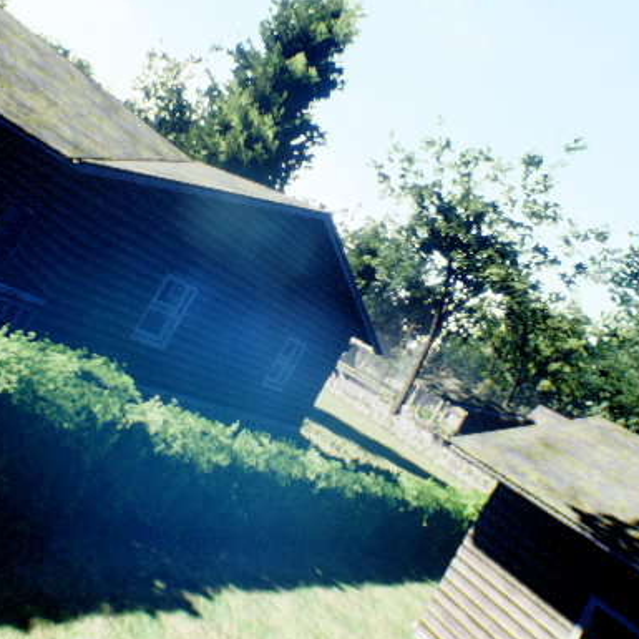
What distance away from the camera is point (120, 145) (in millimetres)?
10450

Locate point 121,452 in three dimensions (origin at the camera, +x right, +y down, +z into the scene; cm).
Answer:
(-278, 184, 732)

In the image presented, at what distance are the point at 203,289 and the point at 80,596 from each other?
678cm

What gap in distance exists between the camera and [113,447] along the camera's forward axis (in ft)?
24.8

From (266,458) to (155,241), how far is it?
4676 mm

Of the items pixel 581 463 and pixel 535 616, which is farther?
pixel 581 463

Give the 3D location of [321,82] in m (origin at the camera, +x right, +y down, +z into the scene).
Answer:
(0.01, -12.43, 26.92)

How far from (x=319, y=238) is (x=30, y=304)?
24.6 ft

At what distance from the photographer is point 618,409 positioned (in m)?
48.9

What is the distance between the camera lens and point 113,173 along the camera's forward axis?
8.38 meters

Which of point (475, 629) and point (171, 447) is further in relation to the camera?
point (475, 629)

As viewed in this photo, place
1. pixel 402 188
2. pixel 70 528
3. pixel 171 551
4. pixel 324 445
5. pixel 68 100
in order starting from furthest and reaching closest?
pixel 402 188
pixel 324 445
pixel 68 100
pixel 171 551
pixel 70 528

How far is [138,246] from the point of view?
32.8 ft

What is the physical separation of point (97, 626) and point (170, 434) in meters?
2.46

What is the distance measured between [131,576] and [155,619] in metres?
0.73

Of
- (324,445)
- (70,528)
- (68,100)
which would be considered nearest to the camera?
(70,528)

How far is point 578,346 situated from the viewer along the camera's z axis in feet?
215

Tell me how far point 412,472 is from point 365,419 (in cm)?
1235

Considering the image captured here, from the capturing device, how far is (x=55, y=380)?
5993mm

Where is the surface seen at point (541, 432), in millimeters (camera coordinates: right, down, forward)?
(4763, 2398, 12590)

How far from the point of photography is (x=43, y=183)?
34.1ft

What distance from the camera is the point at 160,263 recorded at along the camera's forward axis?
34.6 ft

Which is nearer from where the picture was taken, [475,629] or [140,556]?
[140,556]
